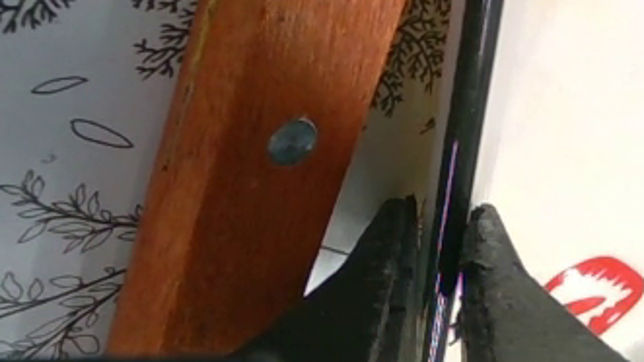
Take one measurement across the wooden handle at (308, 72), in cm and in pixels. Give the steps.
Real size ≈ 2.3 cm
Opposite edges: (190, 39), (373, 91)
Size in pixels = √((373 - 190)² + (91 - 39)²) = 190 px
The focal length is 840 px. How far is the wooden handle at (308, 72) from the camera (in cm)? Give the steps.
Depth = focal length × real size / size in pixels = 840 × 2.3 / 190 = 10.2 cm
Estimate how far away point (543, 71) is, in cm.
14.7
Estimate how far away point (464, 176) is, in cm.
12.7
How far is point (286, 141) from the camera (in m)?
0.103
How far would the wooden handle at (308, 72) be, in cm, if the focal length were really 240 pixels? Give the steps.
Depth = focal length × real size / size in pixels = 240 × 2.3 / 190 = 2.9 cm
